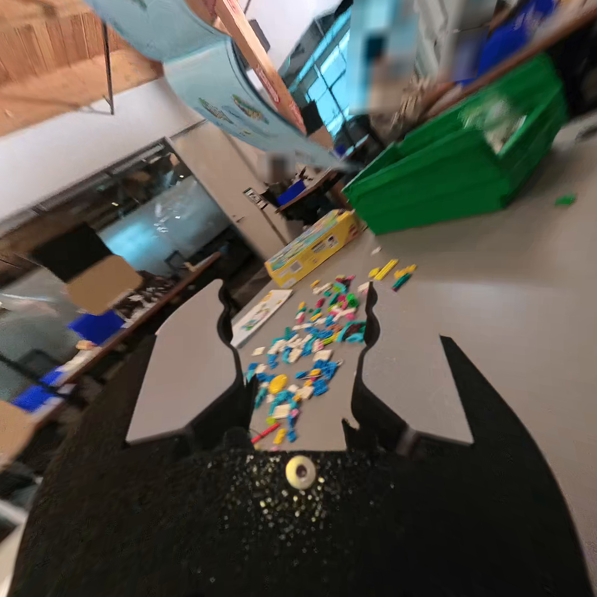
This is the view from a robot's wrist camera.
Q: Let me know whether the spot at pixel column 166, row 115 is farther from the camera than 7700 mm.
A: Nope
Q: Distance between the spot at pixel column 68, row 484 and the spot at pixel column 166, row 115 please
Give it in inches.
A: 194.1 in
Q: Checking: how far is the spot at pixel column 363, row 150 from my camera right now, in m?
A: 2.579 m
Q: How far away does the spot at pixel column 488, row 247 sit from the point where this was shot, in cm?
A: 33.0 cm
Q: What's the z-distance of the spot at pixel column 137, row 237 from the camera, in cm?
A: 350.7 cm
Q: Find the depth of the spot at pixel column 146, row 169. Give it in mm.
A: 3588 mm
